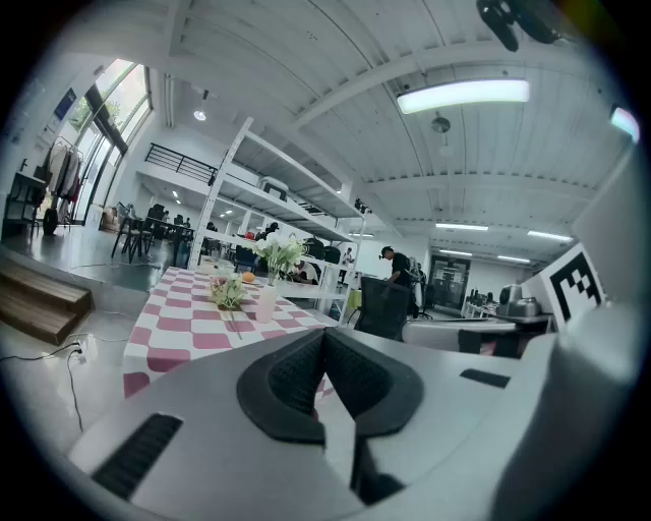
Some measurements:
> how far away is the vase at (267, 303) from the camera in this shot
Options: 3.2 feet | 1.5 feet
1.5 feet
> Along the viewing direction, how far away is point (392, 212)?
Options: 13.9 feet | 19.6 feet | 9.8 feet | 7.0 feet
13.9 feet
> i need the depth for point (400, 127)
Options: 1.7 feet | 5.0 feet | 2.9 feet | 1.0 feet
5.0 feet
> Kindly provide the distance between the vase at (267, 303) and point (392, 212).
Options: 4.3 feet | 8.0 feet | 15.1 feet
15.1 feet
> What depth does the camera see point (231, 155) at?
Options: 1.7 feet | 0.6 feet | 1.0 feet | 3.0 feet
3.0 feet
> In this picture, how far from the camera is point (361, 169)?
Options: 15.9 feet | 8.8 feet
8.8 feet
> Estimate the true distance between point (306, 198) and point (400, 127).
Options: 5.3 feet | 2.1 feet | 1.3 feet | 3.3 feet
5.3 feet
